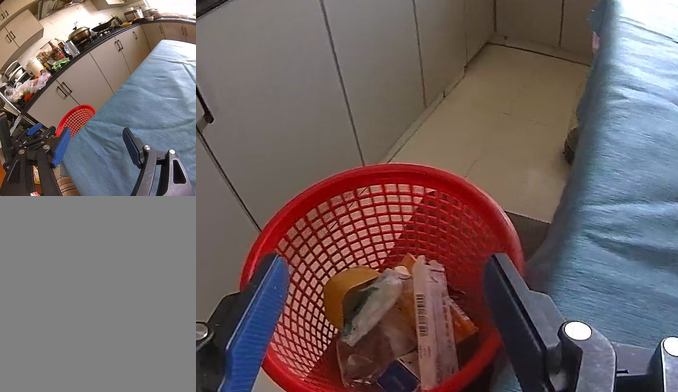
### Less than 58cm between the lens and the tiled floor strip at pixel x=494, y=104? Yes or no?
No

### How far away does the point at x=659, y=34 sit from the point where this was shot?
~34cm

### whether the point at x=361, y=128 is farther from the viewer than the point at x=516, y=100
Yes or no?
No

### What depth would a depth sensor at the camera report for the point at x=471, y=89?
~149cm

